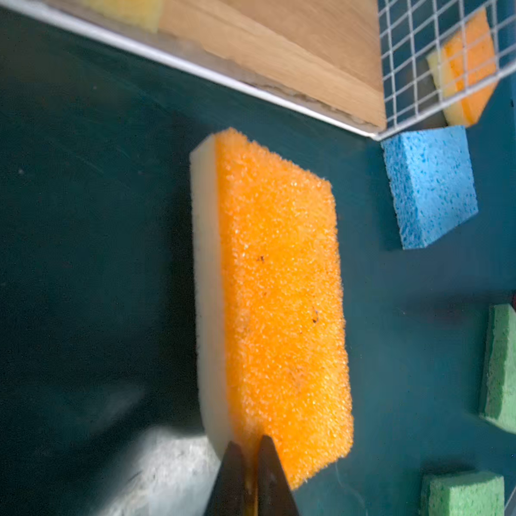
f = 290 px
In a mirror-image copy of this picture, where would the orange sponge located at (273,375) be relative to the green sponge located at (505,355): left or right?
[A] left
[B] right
[B] right
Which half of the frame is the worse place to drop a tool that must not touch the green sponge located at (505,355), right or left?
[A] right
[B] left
[A] right
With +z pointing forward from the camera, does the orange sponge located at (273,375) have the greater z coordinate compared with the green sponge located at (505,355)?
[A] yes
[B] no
[B] no
